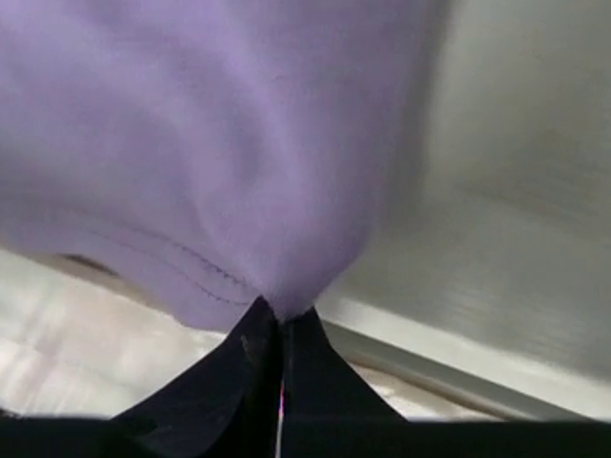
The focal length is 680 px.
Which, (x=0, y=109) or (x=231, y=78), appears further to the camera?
(x=0, y=109)

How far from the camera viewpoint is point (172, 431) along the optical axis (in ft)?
0.24

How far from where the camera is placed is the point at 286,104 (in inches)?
3.55

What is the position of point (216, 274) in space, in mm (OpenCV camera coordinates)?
(-20, 10, 154)

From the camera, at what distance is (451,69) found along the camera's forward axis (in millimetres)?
85

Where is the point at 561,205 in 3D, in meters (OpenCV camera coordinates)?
(0.038, -0.003, 0.100)

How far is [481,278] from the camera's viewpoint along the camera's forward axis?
0.414 ft

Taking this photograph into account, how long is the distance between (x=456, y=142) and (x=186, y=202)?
0.06 metres

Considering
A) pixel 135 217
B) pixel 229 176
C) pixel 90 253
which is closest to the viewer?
pixel 229 176

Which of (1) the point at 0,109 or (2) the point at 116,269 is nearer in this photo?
(1) the point at 0,109

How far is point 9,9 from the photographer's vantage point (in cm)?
9.7

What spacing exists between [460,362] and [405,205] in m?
0.06

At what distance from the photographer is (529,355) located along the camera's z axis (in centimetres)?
14.7

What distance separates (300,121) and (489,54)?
0.03 meters

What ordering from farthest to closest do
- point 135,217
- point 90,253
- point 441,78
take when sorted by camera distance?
point 90,253 → point 135,217 → point 441,78

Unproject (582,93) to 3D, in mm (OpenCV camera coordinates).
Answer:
(33, -16, 80)

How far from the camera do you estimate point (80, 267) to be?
0.661 feet

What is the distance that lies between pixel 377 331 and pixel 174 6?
0.10 m

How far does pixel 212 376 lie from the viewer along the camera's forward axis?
0.09m

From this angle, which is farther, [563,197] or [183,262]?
[183,262]

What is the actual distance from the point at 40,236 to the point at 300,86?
0.362 feet

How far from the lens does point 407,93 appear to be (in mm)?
91

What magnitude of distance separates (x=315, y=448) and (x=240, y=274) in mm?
110
